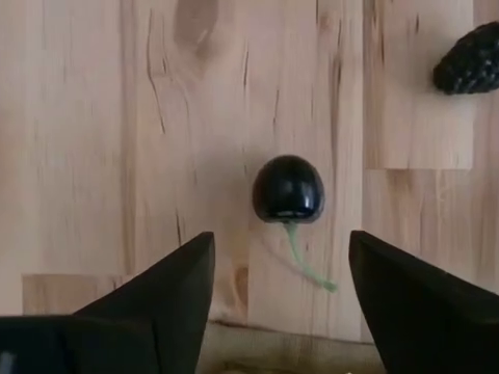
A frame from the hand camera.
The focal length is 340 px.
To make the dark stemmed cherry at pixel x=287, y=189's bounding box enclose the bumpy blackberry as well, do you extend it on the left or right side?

Right.

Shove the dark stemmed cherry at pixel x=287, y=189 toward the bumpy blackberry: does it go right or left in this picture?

Right.

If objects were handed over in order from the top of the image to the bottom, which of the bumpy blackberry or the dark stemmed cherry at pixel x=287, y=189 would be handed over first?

The bumpy blackberry.

